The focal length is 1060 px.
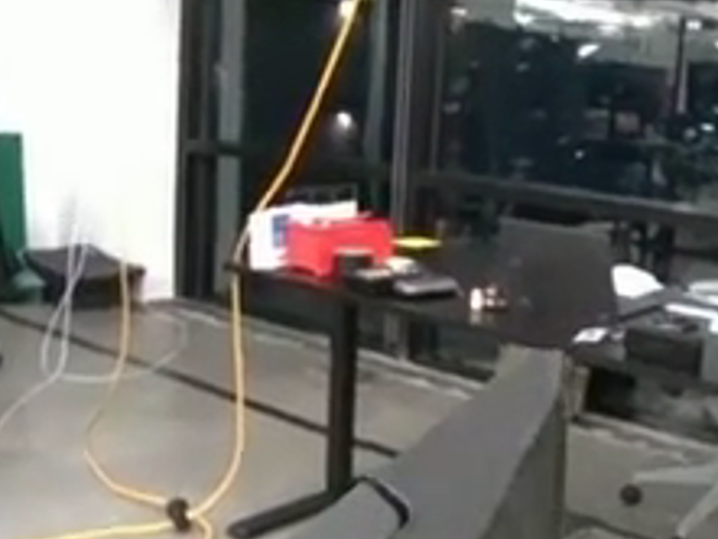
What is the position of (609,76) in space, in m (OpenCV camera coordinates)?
(0.958, -0.742, 3.918)

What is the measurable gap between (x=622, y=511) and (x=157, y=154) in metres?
3.27

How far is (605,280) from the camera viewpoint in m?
2.38

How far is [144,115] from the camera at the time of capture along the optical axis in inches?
217.98

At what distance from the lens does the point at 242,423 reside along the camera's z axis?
3.97 metres

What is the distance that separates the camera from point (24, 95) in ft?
17.57

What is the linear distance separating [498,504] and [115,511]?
10.911ft

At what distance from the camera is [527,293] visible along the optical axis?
2.49 m

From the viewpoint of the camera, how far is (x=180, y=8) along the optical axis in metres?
5.50

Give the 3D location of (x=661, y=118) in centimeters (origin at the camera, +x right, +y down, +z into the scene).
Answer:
(112.4, -56.2, 377.9)

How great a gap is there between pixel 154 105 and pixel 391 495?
5612 millimetres

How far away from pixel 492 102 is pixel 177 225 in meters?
2.04

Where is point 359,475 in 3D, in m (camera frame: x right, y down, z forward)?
(0.018, 0.646, 3.418)

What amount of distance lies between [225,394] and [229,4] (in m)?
2.06

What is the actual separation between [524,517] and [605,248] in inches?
93.13

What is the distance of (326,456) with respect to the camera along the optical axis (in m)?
3.35

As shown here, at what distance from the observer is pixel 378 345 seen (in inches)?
189.65

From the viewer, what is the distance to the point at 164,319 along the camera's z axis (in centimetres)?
533.0
